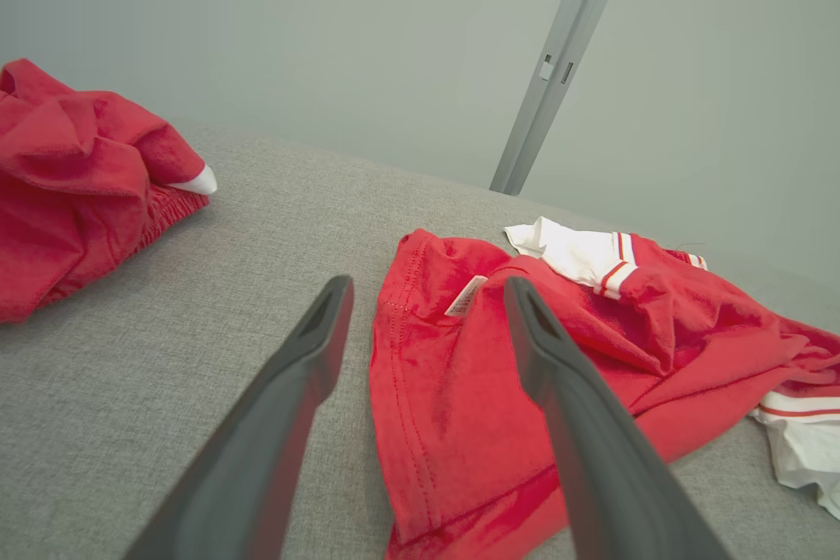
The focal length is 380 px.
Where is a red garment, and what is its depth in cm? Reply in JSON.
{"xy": [52, 160], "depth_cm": 14.3}
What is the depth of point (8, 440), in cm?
13.7
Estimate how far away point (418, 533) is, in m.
0.14
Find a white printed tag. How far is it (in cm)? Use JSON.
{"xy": [460, 306], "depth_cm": 20.2}
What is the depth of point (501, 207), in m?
0.41
